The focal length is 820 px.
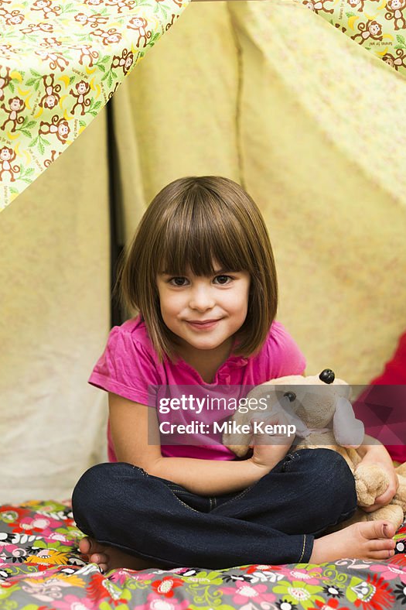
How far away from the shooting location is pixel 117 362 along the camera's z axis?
1.35 m

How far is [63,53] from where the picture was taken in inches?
43.7

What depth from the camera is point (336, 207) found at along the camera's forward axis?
1.96 metres

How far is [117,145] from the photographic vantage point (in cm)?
188

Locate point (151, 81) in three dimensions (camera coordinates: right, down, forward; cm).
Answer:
(-12, -51, 187)

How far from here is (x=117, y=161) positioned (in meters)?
1.90

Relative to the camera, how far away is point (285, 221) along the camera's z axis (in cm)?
196

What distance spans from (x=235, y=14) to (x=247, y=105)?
8.1 inches

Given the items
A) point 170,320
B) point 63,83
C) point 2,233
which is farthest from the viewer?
point 2,233

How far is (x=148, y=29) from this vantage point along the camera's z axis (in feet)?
3.82

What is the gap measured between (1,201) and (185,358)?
46cm

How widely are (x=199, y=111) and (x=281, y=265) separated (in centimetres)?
41

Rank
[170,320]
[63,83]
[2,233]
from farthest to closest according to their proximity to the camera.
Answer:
[2,233]
[170,320]
[63,83]

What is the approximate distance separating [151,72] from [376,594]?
1236mm

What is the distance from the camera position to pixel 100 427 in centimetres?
187

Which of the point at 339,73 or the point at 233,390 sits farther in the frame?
the point at 339,73

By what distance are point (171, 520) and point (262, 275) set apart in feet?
1.36

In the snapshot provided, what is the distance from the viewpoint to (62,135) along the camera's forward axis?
3.73 ft

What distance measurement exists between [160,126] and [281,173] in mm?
308

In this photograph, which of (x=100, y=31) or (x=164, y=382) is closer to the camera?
(x=100, y=31)

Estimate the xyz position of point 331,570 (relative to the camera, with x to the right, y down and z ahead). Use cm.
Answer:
(18, 37, 117)

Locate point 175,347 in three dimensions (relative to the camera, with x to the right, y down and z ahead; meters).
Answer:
(-0.05, 0.07, 1.39)

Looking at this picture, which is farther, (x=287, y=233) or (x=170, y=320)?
(x=287, y=233)
